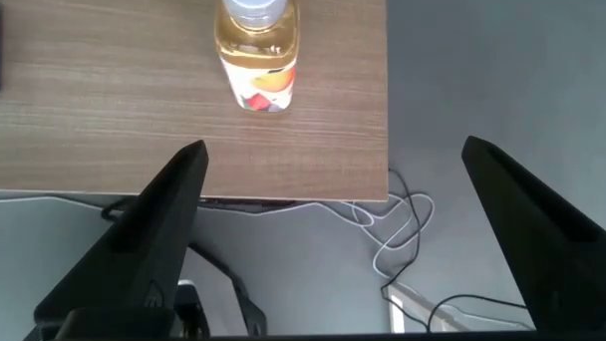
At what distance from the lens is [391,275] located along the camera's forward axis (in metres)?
1.070

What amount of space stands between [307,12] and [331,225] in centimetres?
78.4

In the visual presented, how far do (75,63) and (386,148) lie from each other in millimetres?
349

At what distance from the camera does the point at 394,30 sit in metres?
1.205

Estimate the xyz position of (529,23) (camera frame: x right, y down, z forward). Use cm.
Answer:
(89.6, -58.1, 125.7)

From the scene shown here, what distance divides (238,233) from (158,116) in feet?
2.406

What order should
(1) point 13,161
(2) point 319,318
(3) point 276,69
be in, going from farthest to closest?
(2) point 319,318 → (1) point 13,161 → (3) point 276,69

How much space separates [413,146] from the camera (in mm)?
1138

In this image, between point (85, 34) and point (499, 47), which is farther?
point (499, 47)

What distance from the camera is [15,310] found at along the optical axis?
957 millimetres

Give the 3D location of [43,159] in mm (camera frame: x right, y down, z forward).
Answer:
(-263, -12, 331)

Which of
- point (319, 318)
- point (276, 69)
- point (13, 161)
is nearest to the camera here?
point (276, 69)

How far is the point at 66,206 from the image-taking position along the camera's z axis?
1.001 m

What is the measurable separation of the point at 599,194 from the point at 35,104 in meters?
1.585

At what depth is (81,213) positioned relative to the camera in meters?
1.001

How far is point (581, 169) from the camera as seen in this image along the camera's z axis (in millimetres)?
1168

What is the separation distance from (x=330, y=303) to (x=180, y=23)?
0.920 meters

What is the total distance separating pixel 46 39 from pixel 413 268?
1.071 m

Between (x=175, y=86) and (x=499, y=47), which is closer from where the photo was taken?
(x=175, y=86)

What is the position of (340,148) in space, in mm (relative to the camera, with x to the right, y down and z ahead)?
(41, -25, 360)

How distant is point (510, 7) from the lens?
1263mm

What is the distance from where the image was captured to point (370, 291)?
104.7 centimetres

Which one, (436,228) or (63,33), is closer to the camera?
(63,33)
